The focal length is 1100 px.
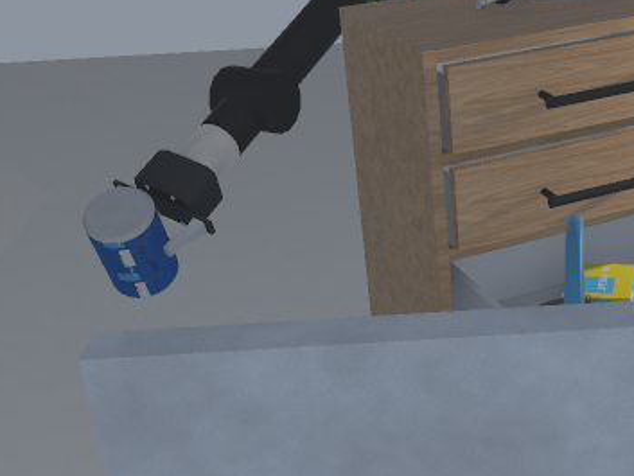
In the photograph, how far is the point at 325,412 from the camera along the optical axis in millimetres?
402

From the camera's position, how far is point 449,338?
38.5 cm

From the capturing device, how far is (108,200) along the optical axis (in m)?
1.19

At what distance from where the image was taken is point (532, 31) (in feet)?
3.45

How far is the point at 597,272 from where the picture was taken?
1172mm

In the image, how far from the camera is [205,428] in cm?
41.0

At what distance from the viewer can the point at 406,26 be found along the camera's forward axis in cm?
111.6

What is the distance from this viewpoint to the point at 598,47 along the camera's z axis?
1.06 metres
